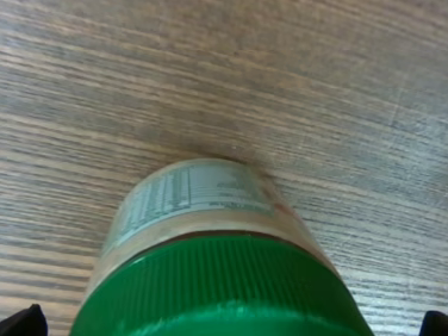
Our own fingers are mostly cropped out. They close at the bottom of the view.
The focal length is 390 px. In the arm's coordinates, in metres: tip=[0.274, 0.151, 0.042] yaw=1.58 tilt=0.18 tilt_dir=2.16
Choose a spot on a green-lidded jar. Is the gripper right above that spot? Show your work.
Green-lidded jar: pixel (218, 319)
Where the gripper would land: (211, 234)
Error right in the image ≈ -0.006 m
Error up in the image ≈ 0.026 m (as if seen from straight overhead; perspective puts the point's pixel below the landing spot)
Image right, in the arm's axes = (cos(yaw), sin(yaw)) = (cos(1.58), sin(1.58)) = (-0.009, 1.000)
Image up, in the arm's axes = (-sin(yaw), cos(yaw)) = (-1.000, -0.009)
Move = error right * image right + error up * image up = -0.006 * (-0.009, 1.000) + 0.026 * (-1.000, -0.009) = (-0.026, -0.006) m
Goal = tip + move = (0.274, 0.151) + (-0.026, -0.006) = (0.248, 0.145) m
Distance to move = sqrt((-0.026)^2 + (-0.006)^2) = 0.027 m
Lined up (within 0.02 m)? 0.027 >= 0.02, so no
